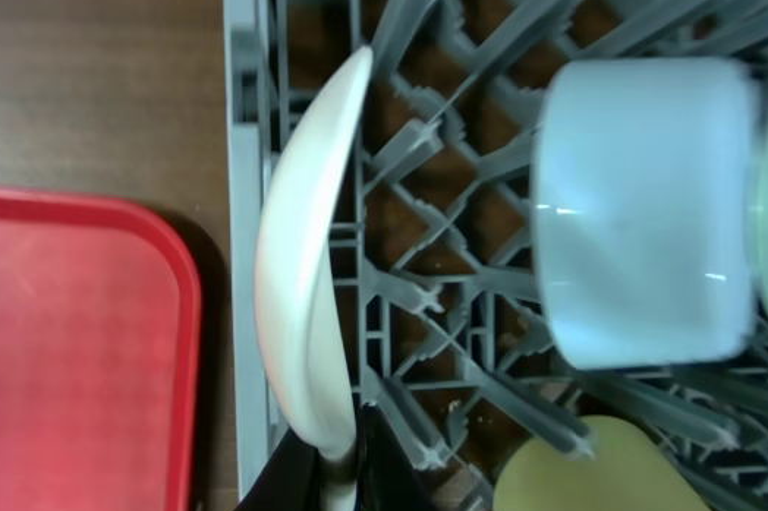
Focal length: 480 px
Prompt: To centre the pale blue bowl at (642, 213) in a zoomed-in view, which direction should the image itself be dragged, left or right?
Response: left

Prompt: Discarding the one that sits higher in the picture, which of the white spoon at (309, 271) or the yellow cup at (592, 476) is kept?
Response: the yellow cup

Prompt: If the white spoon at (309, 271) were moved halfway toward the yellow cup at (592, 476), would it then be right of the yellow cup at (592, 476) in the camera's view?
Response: no

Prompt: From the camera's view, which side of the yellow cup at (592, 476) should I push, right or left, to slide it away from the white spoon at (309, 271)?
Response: left

